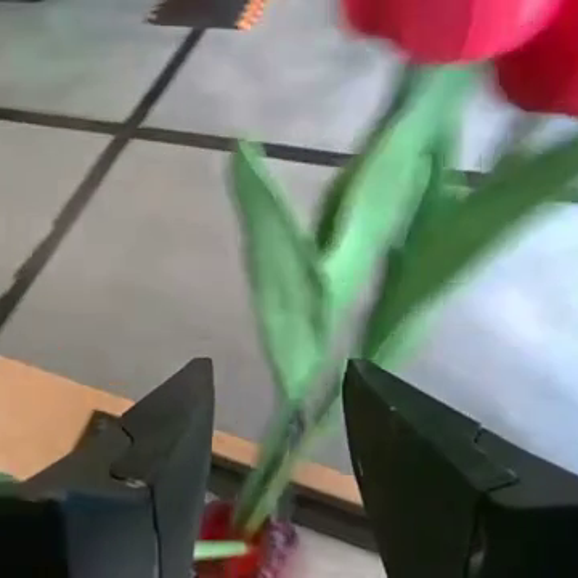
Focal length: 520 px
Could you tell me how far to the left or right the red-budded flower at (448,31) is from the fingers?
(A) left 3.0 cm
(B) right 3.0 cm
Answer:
(B) right 3.0 cm
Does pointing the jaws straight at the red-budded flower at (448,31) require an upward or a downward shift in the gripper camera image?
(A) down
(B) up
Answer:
(B) up
